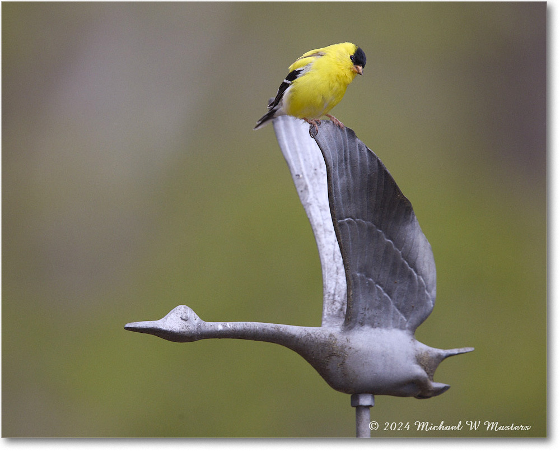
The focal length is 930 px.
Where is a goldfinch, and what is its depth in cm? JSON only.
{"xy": [317, 83], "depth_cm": 73.8}
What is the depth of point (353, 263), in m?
0.729
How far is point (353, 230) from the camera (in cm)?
72.2
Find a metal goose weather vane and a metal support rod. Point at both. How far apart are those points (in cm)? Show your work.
Metal goose weather vane: pixel (351, 275), depth ≈ 73.1 cm
Metal support rod: pixel (362, 413), depth ≈ 75.5 cm
Offset across the image ≈ 11.4 cm
Depth offset = 75.5 - 73.1 = 2.4 cm
Total distance = √(offset across the image² + depth offset²) = √(11.4² + 2.4²) = 11.6 cm
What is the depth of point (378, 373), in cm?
73.2
